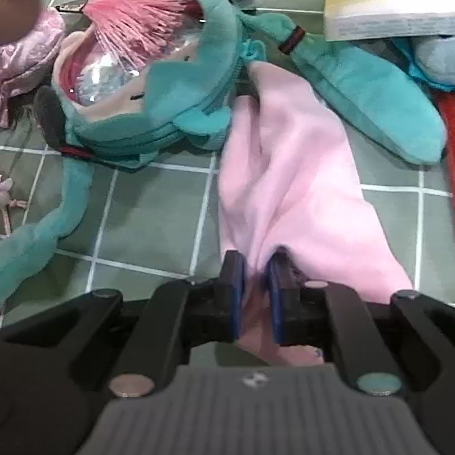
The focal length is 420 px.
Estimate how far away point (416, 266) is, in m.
0.16
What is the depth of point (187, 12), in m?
0.19
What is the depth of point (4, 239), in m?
0.17
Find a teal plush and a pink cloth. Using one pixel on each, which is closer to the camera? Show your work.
Teal plush: pixel (364, 88), depth ≈ 17.6 cm
Pink cloth: pixel (289, 182), depth ≈ 15.3 cm
Comparison: 15.3 < 17.6
Closer: pink cloth
